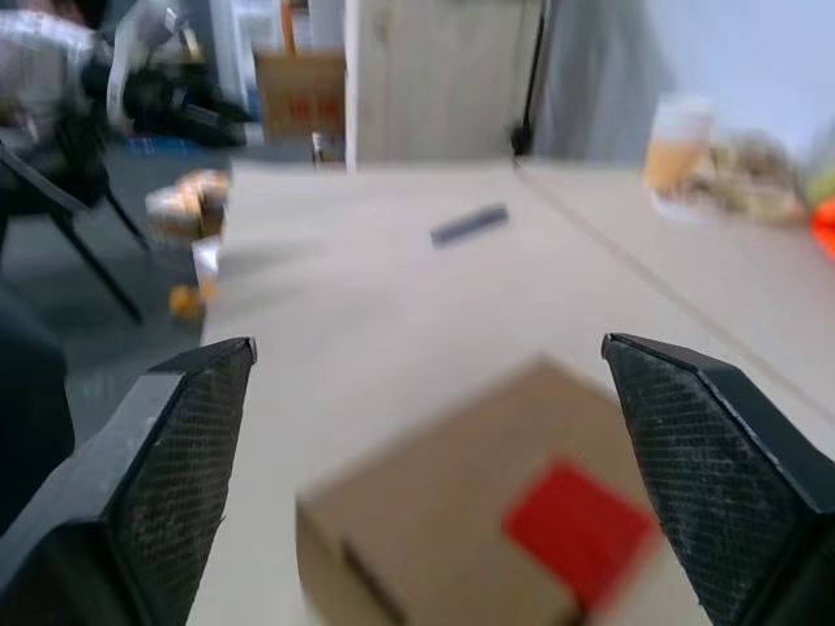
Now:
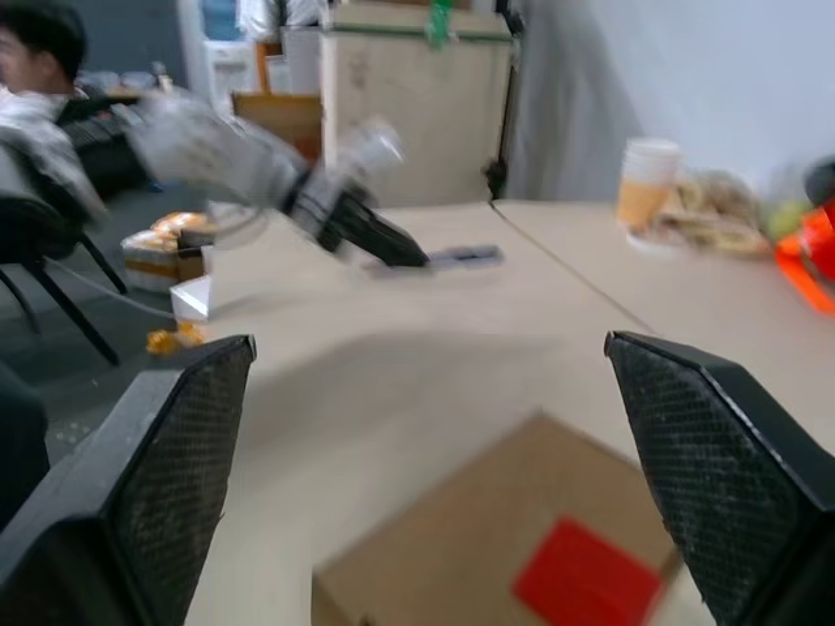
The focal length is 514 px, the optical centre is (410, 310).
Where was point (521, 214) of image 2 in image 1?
[544, 176]
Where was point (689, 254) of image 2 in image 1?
[718, 219]
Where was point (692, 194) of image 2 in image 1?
[725, 156]
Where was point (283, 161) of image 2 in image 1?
moved
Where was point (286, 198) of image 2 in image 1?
moved
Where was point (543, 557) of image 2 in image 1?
[534, 496]
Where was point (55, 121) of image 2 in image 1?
moved
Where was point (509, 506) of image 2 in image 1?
[504, 447]
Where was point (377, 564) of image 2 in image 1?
[365, 494]
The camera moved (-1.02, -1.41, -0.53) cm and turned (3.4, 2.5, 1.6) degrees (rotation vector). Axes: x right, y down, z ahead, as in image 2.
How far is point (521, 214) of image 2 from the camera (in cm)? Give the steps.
Match in image 1: (544, 176)
Lens distortion: small
Without the rotation = (544, 176) rotated by (-3.4, -2.5, -1.6) degrees = (515, 206)
Parallax in y = 206 - 214 = -8 px, too small to triangulate
Estimated depth ≈ 76.0 cm
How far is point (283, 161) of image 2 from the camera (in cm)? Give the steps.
Match in image 1: it moved, so can't triangulate
Estimated depth ≈ 38.8 cm
